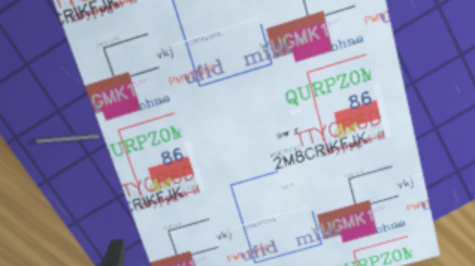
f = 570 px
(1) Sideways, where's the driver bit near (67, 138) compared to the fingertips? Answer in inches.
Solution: left 5.6in
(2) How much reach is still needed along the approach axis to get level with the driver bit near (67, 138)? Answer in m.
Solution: about 0.224m
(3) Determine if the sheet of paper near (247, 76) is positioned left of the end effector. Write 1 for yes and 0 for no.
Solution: 1
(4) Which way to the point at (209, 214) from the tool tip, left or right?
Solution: left
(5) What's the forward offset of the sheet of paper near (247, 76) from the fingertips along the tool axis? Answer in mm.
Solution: about 248mm
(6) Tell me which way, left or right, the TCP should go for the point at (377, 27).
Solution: right
